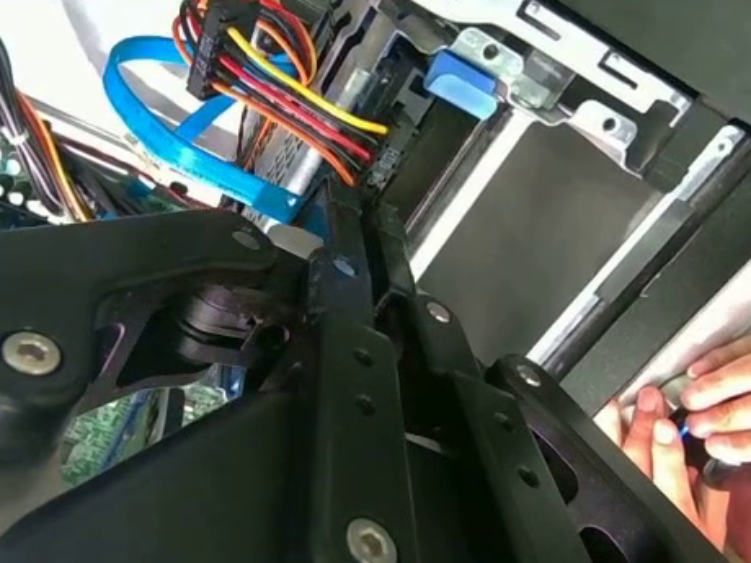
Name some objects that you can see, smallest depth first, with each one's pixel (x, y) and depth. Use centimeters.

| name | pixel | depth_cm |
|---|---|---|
| blue flat cable | [177, 149] | 15.8 |
| green circuit board | [92, 441] | 39.4 |

